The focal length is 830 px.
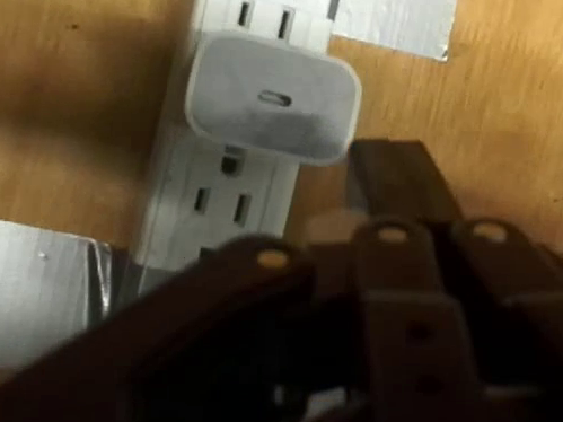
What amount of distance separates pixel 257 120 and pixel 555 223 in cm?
14.6

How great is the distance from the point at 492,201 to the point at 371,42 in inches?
2.89

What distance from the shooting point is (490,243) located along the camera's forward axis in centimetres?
12.3

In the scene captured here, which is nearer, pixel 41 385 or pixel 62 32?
pixel 41 385

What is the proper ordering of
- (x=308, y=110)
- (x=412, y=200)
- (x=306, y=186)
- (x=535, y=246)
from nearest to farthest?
1. (x=535, y=246)
2. (x=412, y=200)
3. (x=308, y=110)
4. (x=306, y=186)

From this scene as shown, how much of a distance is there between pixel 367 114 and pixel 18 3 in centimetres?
12.2

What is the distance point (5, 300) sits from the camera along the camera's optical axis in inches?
10.59

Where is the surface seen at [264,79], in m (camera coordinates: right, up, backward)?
(-0.004, 0.034, -0.213)

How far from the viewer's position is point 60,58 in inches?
10.36

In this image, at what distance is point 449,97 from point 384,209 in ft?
0.547

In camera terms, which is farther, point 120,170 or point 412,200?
point 120,170

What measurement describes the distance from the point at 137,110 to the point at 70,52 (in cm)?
2.8

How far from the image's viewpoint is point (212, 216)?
0.254 m

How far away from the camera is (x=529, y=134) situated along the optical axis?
0.303 m

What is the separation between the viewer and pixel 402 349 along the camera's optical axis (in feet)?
0.298

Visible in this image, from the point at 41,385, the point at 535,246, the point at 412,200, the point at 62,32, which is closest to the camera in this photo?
the point at 41,385

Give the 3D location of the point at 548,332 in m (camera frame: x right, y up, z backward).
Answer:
(0.030, -0.013, -0.094)

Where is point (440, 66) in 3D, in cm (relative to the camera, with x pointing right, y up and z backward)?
(5.6, 5.2, -29.2)

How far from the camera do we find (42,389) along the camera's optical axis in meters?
0.090

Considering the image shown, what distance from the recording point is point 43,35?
0.856 feet

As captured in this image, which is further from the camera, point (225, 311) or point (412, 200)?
point (412, 200)

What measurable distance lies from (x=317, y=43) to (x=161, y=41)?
0.053 metres

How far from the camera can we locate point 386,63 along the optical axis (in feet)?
0.943
